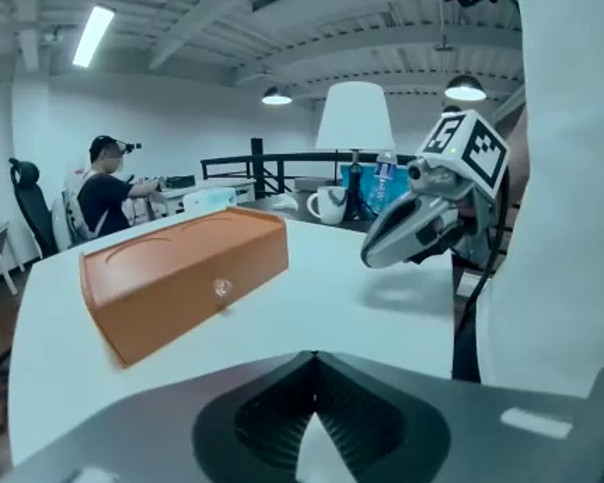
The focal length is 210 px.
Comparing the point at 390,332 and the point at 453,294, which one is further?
the point at 453,294

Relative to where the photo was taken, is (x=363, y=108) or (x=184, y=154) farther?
(x=184, y=154)

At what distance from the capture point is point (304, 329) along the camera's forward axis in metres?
0.204

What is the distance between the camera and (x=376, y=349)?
17.5 cm

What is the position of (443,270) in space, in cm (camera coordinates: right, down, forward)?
(22.4, 4.6, 29.4)

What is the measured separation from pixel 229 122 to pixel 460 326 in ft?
15.859

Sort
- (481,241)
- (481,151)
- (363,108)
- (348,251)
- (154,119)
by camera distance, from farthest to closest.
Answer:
(154,119)
(363,108)
(348,251)
(481,241)
(481,151)

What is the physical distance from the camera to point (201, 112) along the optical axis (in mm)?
3581

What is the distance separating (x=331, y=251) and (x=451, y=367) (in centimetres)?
26.3

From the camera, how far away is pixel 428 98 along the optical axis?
153.90 inches

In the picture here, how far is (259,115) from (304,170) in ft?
5.614

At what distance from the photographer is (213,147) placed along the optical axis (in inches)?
150.87

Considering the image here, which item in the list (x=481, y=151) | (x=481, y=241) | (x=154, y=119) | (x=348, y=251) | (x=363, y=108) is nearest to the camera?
(x=481, y=151)

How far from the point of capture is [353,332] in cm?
19.7

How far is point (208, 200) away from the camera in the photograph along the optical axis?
0.563 meters

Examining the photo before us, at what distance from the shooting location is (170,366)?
158 mm

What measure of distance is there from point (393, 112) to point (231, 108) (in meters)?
3.667

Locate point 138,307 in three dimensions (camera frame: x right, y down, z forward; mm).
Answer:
(-146, 57, 157)

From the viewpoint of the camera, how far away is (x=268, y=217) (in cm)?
31.3

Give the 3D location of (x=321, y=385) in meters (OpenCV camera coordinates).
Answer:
(0.009, 0.071, 0.091)

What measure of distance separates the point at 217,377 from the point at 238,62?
5.325m

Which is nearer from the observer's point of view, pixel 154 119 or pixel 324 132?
pixel 324 132

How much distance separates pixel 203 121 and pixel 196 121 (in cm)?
13.9
